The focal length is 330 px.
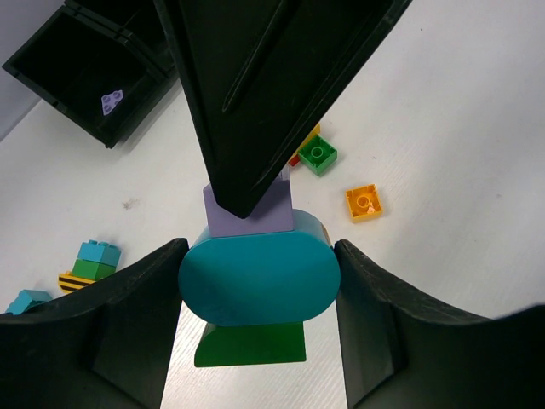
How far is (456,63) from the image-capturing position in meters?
0.392

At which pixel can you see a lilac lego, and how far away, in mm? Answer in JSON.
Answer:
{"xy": [249, 217], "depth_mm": 119}

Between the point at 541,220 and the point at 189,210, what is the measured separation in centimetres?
37.0

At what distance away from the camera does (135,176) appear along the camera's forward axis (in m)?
0.432

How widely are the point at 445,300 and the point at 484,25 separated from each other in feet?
1.099

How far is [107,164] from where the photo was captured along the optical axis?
17.59 inches

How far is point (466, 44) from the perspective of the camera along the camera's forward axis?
0.398 m

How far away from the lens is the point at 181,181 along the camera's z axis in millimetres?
415

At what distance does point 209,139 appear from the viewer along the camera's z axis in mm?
100

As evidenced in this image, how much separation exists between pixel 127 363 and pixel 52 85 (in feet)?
1.744

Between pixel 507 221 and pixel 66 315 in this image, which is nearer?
pixel 66 315

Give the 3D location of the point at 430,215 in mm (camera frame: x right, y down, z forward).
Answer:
(168, 6, 344)

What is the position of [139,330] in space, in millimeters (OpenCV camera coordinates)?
(-37, 34, 94)

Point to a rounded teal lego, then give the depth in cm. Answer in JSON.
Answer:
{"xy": [259, 281], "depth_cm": 12.4}

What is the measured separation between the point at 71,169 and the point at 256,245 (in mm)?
436

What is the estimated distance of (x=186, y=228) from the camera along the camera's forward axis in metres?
0.394

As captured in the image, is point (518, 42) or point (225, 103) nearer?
point (225, 103)

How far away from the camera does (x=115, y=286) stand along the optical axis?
0.299 feet

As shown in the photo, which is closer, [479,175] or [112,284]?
[112,284]
